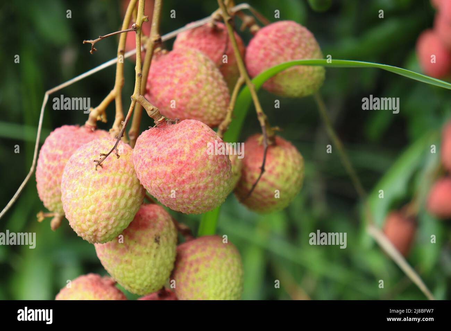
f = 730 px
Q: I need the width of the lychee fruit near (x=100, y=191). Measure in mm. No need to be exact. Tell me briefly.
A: About 34 mm across.
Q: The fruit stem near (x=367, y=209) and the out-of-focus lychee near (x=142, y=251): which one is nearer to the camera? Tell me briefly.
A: The out-of-focus lychee, it seems.
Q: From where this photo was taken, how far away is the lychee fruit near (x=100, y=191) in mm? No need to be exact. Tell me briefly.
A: Around 235 mm.
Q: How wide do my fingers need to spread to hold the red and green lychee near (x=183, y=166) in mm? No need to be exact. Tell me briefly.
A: The red and green lychee near (x=183, y=166): about 34 mm.
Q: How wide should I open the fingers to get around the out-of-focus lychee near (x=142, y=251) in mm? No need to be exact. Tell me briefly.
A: The out-of-focus lychee near (x=142, y=251): about 30 mm.
